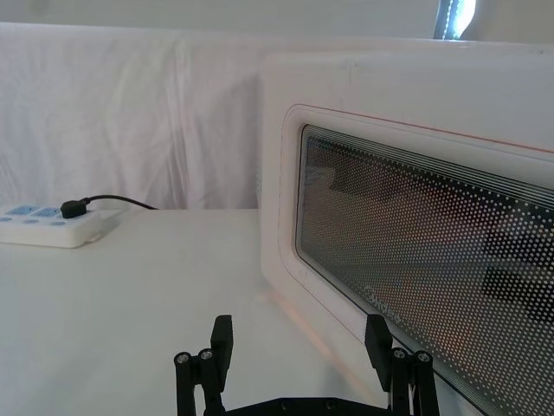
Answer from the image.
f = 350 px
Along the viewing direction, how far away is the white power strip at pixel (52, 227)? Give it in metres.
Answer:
0.463
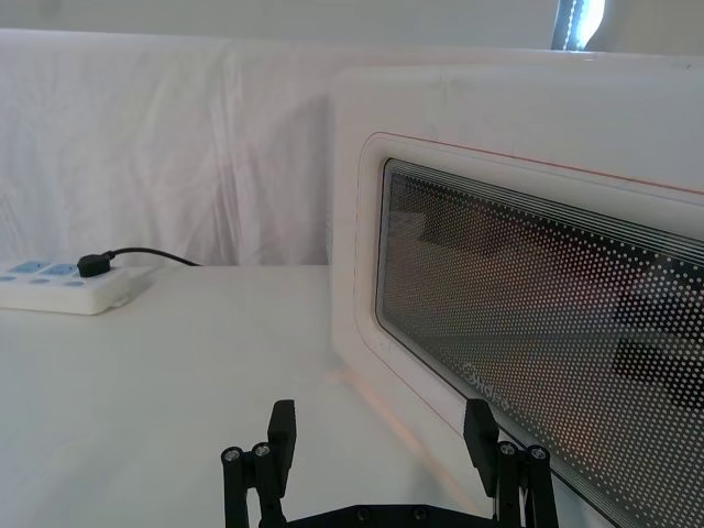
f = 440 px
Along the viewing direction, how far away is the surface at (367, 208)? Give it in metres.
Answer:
0.324
